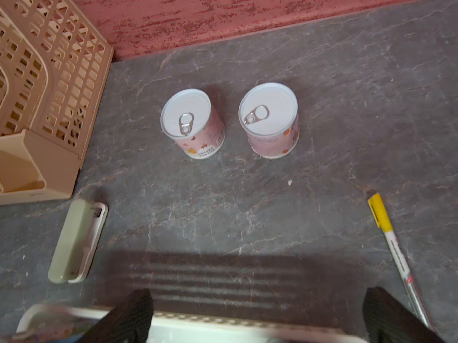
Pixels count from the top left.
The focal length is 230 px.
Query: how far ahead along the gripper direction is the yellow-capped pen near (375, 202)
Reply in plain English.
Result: The approach depth from the fingertips to the yellow-capped pen near (375, 202) is about 6.6 inches.
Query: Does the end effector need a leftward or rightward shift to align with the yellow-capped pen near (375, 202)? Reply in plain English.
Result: With the gripper as reference, the yellow-capped pen near (375, 202) sits to the right.
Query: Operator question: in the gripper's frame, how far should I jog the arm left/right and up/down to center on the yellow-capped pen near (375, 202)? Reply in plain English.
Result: To center the yellow-capped pen near (375, 202) on the tool axis, the gripper moves 5.6 inches right and 2.5 inches down.
